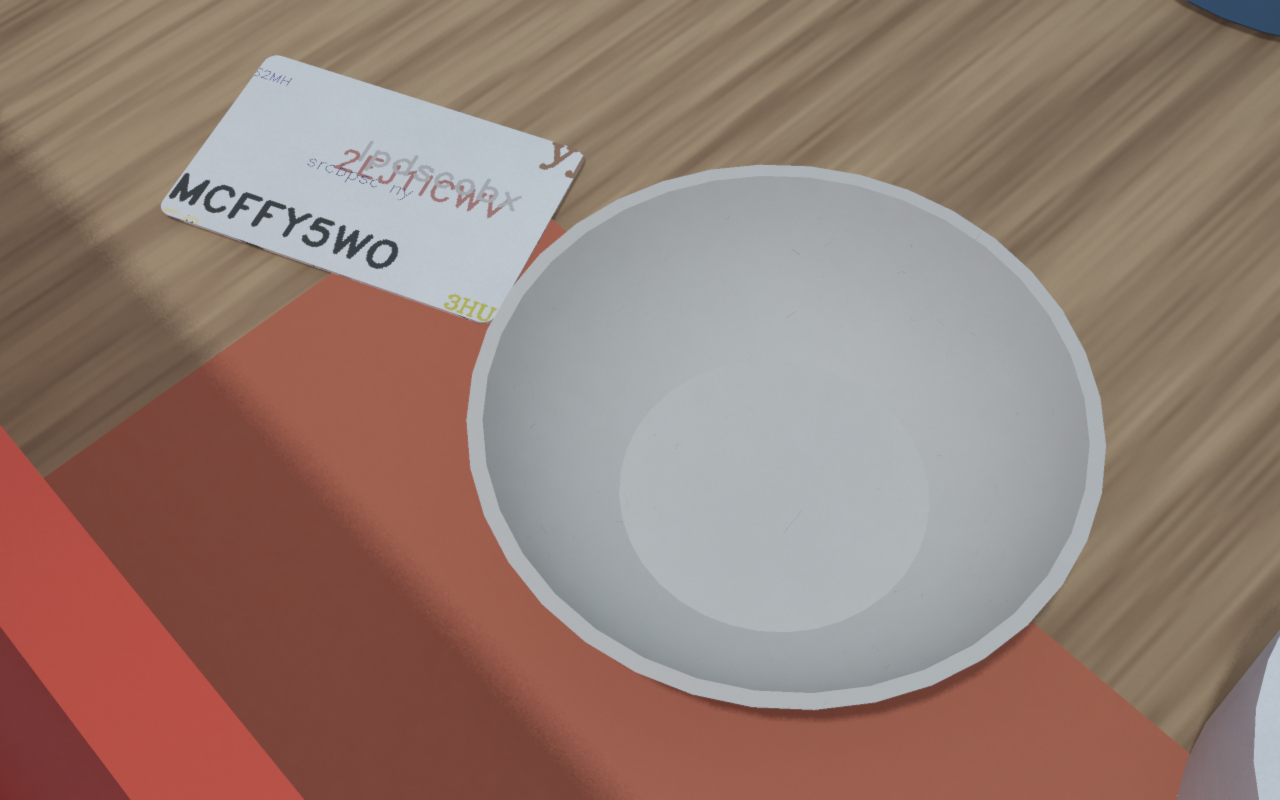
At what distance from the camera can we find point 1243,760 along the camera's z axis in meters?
0.262

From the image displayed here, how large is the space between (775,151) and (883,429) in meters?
0.084

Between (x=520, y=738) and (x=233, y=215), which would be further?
(x=233, y=215)

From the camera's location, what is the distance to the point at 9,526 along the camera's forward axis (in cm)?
14.3

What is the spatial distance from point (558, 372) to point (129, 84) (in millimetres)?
149

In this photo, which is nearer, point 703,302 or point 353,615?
point 353,615

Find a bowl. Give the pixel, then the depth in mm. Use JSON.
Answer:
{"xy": [786, 437], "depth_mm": 340}

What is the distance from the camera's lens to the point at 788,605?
320 millimetres

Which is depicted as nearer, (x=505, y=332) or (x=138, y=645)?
(x=138, y=645)

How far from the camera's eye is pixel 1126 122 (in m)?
0.393

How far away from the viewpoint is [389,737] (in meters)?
0.310

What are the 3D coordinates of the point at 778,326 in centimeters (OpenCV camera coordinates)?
(3.0, -1.6, 35.0)

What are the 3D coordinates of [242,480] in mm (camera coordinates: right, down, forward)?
(-83, 17, 340)

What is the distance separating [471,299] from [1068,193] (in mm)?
142

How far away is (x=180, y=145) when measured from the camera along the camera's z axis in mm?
392

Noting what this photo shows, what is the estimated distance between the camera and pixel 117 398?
35.3cm

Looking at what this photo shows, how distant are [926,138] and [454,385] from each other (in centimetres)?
13.0

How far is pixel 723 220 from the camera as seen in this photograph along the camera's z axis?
1.122 ft
